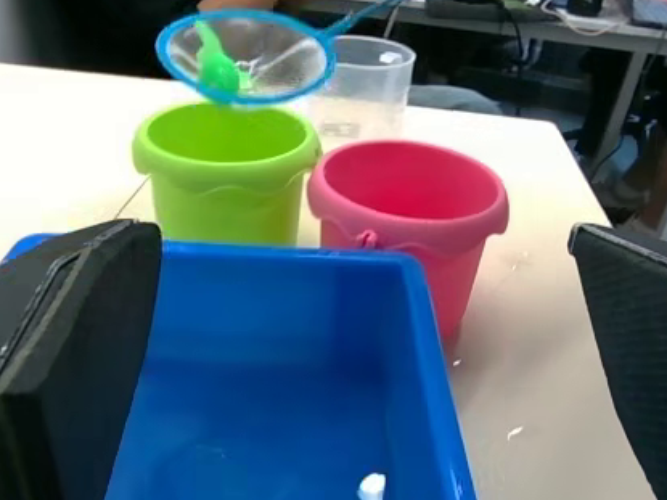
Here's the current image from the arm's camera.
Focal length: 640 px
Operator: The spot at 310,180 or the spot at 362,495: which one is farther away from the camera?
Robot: the spot at 310,180
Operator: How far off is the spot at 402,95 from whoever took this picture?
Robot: 53.5 centimetres
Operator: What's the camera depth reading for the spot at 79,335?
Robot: 6.7 centimetres
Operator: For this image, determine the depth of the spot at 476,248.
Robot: 33.5 centimetres
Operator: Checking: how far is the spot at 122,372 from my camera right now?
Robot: 8.2 centimetres
